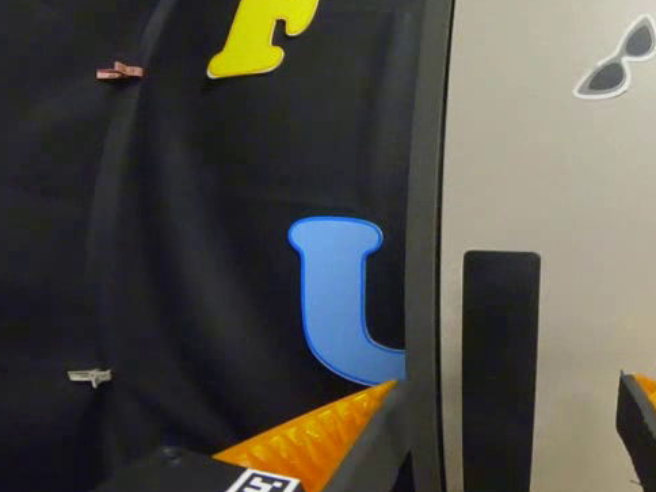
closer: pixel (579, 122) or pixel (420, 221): pixel (579, 122)
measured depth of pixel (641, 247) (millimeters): 155
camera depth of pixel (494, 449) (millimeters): 167
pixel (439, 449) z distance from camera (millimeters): 198
